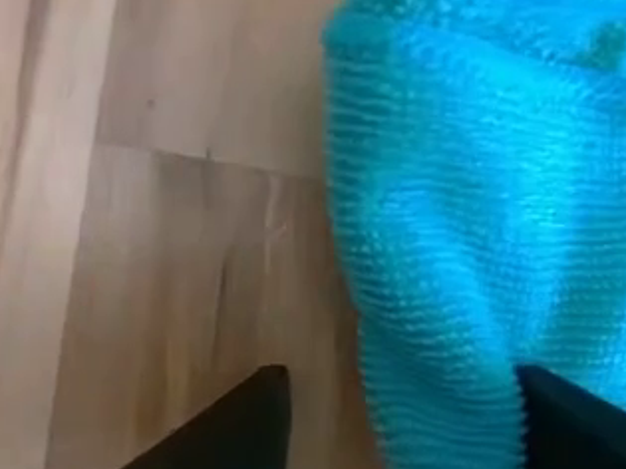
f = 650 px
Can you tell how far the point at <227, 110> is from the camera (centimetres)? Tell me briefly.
Approximately 10.6 cm.

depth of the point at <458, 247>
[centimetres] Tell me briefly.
10.1 cm.

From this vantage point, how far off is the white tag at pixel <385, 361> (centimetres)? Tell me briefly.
I can't tell, because I don't see any white tag.

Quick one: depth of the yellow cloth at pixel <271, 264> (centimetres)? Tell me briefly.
I'd need a view that shows the yellow cloth, and this one doesn't.

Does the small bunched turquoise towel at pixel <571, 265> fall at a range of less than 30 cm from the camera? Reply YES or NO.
YES

